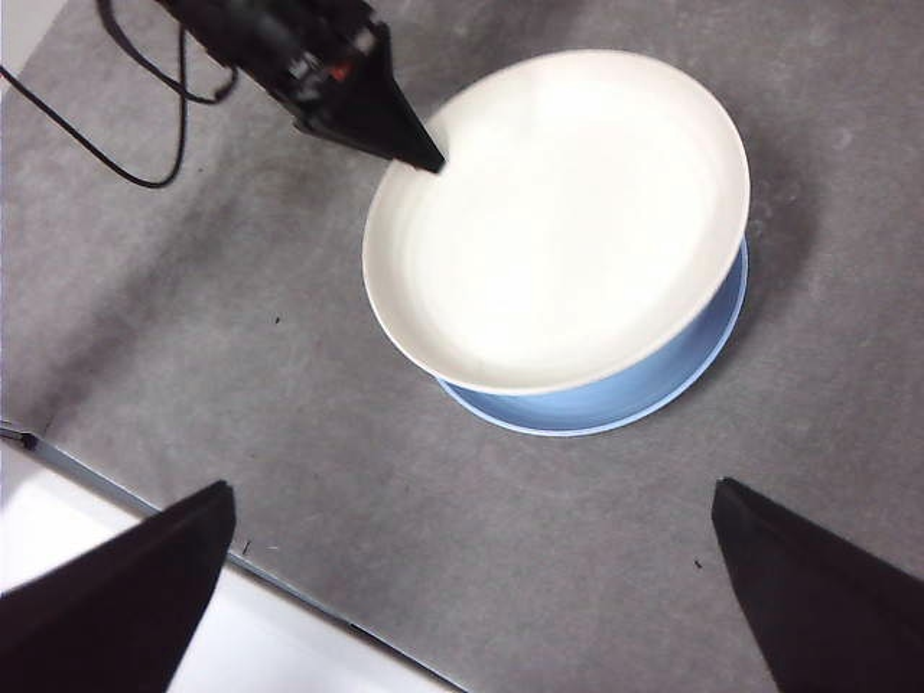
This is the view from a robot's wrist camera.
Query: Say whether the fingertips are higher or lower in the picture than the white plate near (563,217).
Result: Lower
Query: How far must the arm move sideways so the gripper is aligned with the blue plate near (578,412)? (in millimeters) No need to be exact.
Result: Right by 58 millimeters
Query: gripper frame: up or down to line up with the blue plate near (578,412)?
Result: Down
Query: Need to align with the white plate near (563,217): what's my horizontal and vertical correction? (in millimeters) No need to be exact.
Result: Right by 51 millimeters, then up by 6 millimeters
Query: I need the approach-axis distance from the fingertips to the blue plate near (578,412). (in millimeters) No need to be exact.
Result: 223 millimeters
